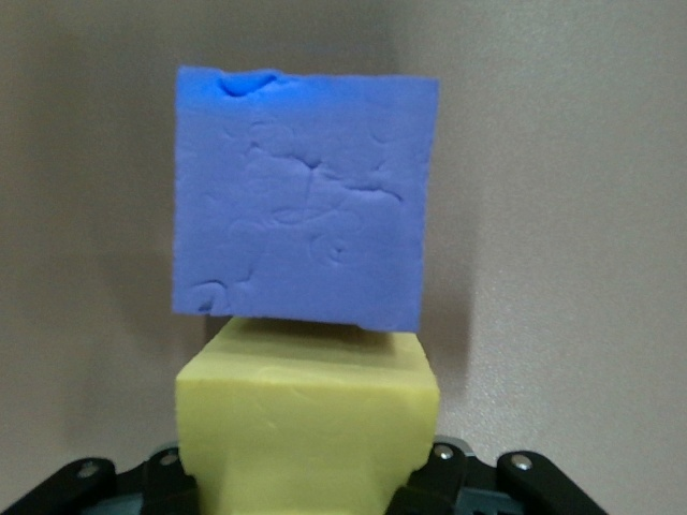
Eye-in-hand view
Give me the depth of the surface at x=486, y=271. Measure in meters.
Along the camera's viewing axis, the surface at x=486, y=271 is 0.152 m out.
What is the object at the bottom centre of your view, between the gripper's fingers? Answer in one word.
Block
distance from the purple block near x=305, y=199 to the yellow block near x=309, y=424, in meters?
The distance from the purple block near x=305, y=199 to the yellow block near x=309, y=424 is 0.054 m.
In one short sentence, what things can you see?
I can see a blue block, a yellow block, my black gripper fingers and a plain greyish surface.
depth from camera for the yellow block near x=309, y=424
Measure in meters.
The camera sees the yellow block near x=309, y=424 at a depth of 0.100 m.
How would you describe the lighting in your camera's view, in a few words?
Somewhat dim, with soft shadows
